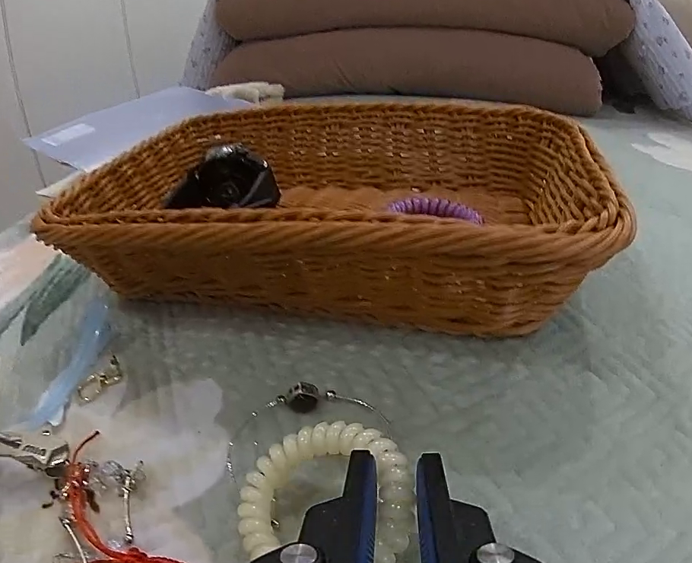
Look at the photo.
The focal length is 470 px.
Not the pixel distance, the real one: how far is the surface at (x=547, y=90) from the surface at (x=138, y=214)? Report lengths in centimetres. 56 centimetres
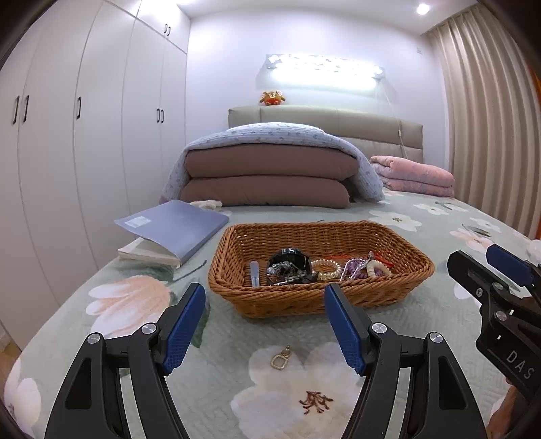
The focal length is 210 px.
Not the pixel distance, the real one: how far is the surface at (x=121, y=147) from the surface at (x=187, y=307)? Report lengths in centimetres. 142 centimetres
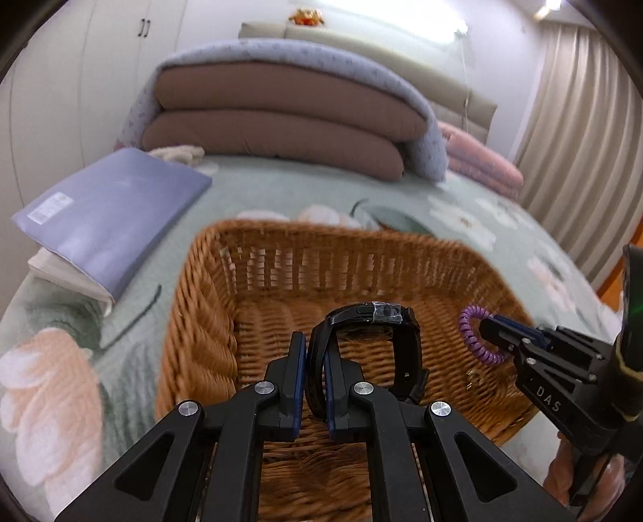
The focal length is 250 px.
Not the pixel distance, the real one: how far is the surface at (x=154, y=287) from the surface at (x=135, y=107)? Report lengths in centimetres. 49 centimetres
